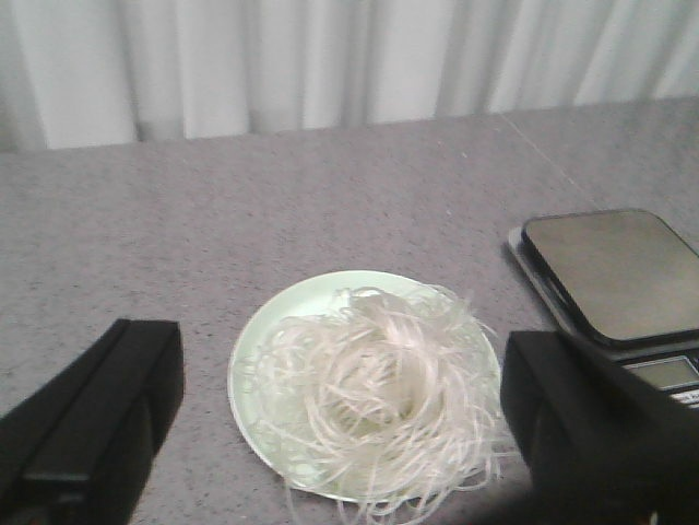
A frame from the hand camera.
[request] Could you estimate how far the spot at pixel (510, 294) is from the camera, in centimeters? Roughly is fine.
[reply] Somewhere near 45 centimeters.
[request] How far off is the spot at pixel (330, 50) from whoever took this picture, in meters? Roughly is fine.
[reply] 0.61 meters from the camera.
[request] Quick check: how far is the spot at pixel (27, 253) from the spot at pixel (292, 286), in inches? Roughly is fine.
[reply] Straight line: 9 inches.
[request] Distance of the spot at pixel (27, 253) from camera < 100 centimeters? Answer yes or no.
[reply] yes
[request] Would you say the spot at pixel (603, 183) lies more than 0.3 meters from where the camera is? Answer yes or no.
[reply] yes
